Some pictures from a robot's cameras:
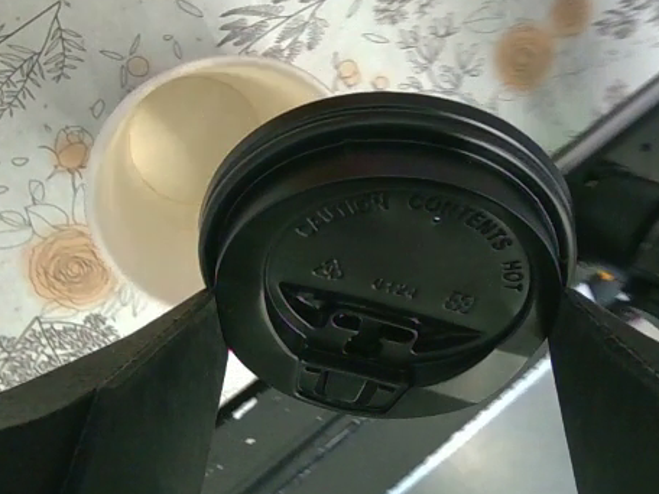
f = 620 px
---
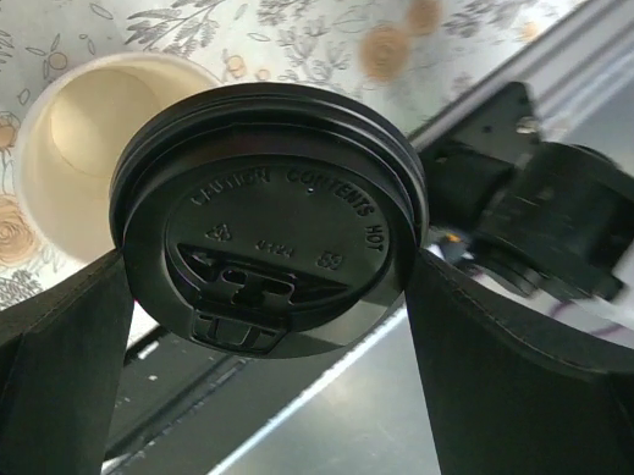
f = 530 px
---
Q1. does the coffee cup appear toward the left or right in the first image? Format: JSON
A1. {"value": "left"}

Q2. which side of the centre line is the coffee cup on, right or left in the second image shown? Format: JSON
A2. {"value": "left"}

